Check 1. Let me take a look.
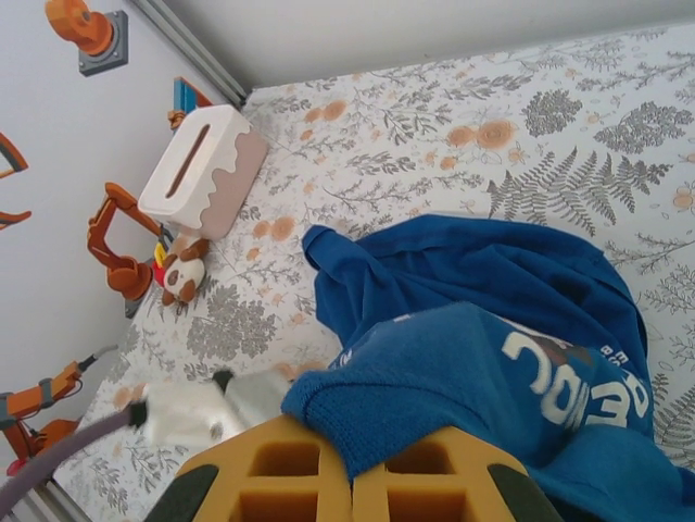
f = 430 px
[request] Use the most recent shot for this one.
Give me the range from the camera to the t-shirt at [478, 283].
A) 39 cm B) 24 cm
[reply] A) 39 cm
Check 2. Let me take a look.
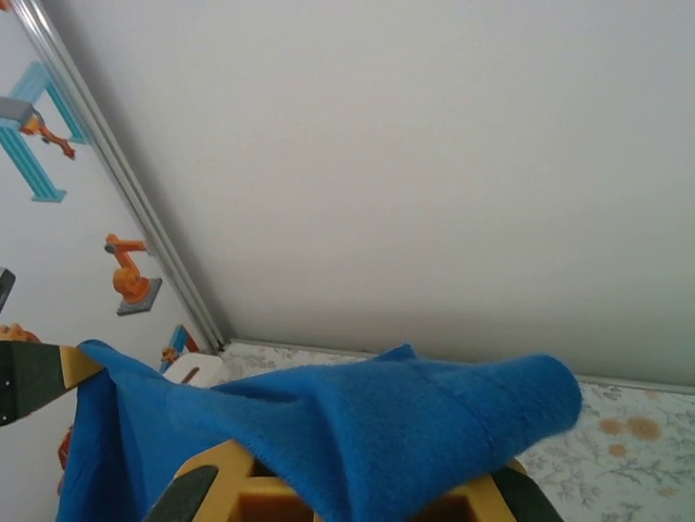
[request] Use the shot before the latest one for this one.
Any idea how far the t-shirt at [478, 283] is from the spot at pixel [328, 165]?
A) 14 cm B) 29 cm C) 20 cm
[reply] B) 29 cm
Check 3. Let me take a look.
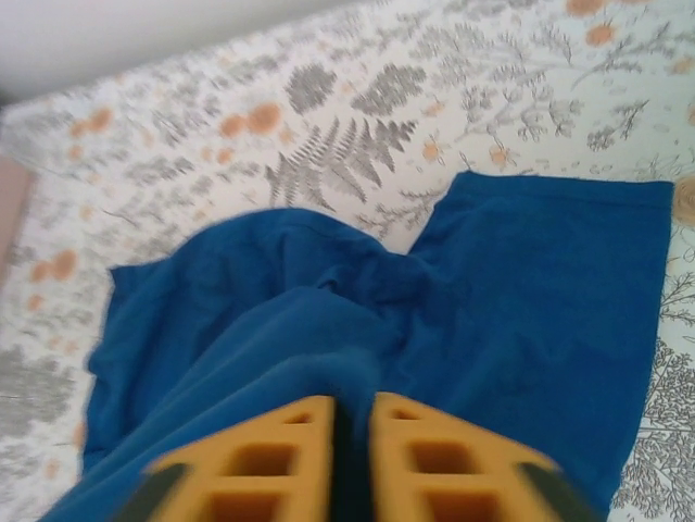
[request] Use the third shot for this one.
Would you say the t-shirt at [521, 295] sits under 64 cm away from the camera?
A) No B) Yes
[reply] B) Yes
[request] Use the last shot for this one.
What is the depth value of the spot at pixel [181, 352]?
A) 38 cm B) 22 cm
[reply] A) 38 cm
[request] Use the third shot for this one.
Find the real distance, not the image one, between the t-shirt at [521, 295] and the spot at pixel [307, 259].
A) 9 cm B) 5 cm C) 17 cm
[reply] C) 17 cm
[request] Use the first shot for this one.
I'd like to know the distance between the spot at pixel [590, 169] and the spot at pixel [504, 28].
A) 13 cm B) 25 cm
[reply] B) 25 cm
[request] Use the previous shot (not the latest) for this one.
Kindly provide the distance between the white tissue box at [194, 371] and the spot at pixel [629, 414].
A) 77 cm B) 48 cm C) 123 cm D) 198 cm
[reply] A) 77 cm
